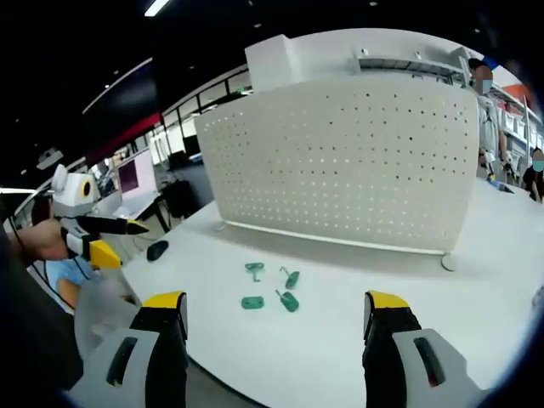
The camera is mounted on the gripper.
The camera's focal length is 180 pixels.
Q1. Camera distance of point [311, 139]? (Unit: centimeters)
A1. Point [311, 139] has a depth from the camera of 33.9 cm.

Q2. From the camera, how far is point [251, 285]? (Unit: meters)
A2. In this image, the depth of point [251, 285] is roughly 0.357 m.

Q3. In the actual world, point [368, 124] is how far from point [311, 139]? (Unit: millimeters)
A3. The real-world distance between point [368, 124] and point [311, 139] is approximately 120 mm.

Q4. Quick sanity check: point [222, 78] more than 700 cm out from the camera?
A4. No

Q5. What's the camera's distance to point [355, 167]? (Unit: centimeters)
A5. The distance from the camera to point [355, 167] is 32.2 cm.

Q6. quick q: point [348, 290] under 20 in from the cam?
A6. Yes

